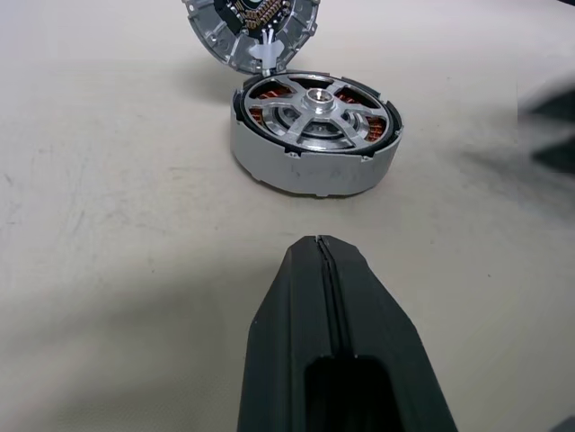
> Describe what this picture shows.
A black gripper points toward an opened round metal device with spokes and copper-coloured windings, its cover tilted up behind it on a pale, scuffed surface.
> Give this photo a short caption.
Gripper facing an opened motor
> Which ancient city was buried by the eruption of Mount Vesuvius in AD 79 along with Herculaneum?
Pompeii
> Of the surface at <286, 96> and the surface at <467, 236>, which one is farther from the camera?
the surface at <286, 96>
